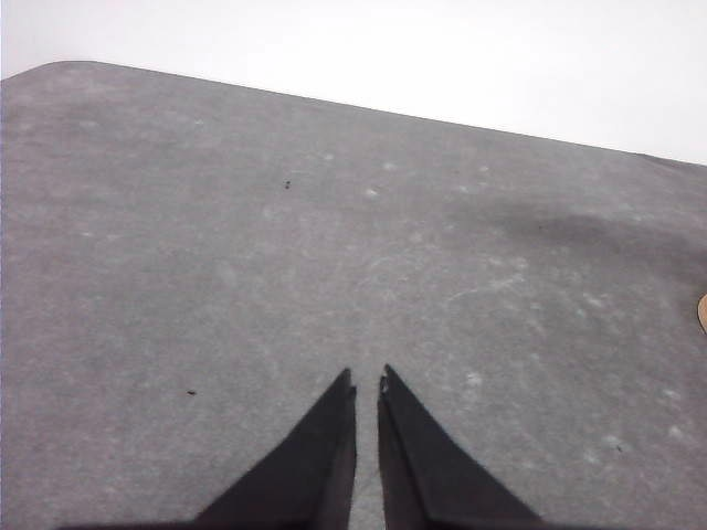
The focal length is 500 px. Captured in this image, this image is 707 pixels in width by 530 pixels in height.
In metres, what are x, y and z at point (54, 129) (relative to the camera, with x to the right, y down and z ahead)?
(-0.295, -0.127, 0.476)

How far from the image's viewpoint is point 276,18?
642mm

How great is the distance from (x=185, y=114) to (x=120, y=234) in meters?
0.26

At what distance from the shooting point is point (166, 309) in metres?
0.30

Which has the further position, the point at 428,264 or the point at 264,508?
the point at 428,264

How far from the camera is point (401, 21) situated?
0.64 metres

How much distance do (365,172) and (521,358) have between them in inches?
10.66

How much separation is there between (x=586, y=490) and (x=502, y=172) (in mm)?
399

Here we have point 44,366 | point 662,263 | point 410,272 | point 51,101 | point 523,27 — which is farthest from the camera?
point 523,27

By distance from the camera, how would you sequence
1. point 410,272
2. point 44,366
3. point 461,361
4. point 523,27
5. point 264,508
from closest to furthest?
point 264,508 → point 44,366 → point 461,361 → point 410,272 → point 523,27

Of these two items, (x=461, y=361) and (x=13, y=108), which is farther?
(x=13, y=108)

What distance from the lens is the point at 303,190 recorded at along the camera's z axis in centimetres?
45.6

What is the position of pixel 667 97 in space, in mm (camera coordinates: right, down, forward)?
(406, -226, 682)

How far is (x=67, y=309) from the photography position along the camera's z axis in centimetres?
28.3

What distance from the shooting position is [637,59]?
0.66 m

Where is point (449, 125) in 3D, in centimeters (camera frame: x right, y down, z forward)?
(11.3, -19.3, 69.7)

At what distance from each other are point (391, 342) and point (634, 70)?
57.9 cm

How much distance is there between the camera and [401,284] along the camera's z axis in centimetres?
35.7

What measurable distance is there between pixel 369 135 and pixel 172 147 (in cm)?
23.0

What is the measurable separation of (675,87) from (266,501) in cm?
78.6

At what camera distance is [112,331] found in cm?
27.4

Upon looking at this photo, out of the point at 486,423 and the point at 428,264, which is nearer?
the point at 486,423

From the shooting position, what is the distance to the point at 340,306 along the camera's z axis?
32.5 centimetres
